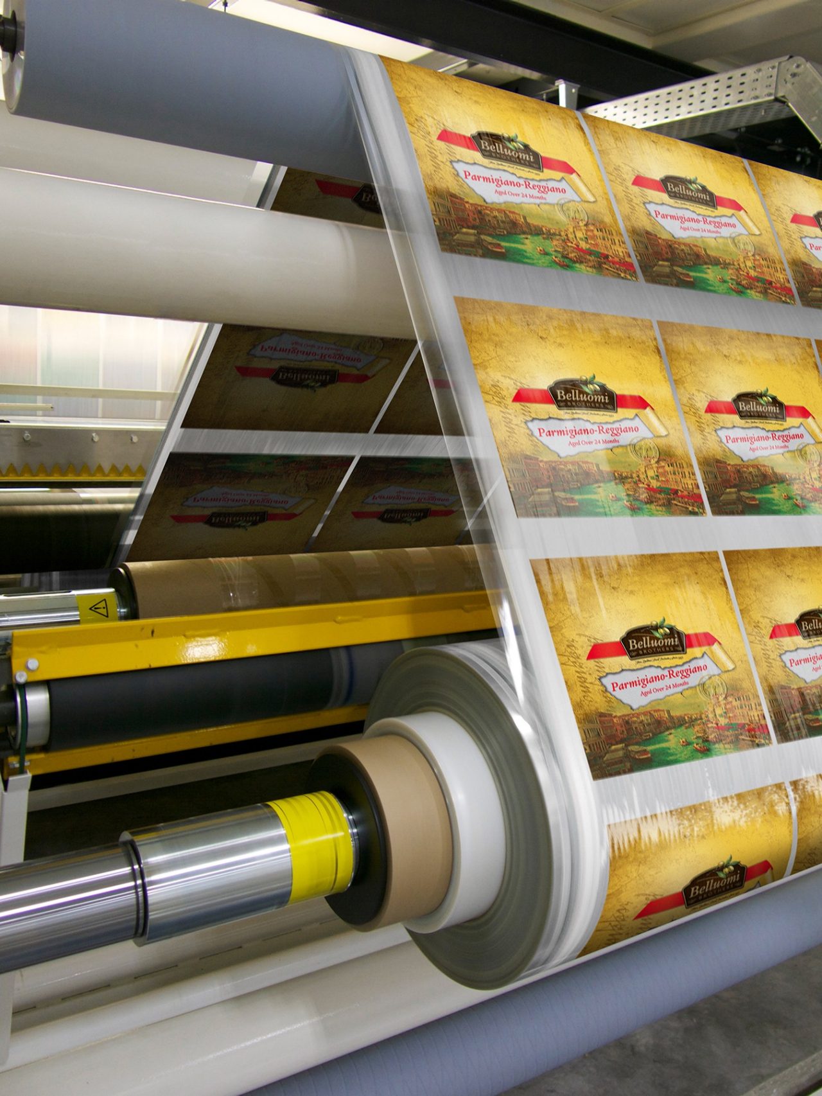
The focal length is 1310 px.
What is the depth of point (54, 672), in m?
1.31
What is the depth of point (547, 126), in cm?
113.7
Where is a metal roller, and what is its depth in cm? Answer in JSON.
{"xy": [196, 694], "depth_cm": 139.4}
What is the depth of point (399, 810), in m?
0.92
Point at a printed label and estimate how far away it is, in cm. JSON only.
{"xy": [580, 412], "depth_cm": 102.5}
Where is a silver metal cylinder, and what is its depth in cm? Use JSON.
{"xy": [210, 870], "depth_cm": 89.4}
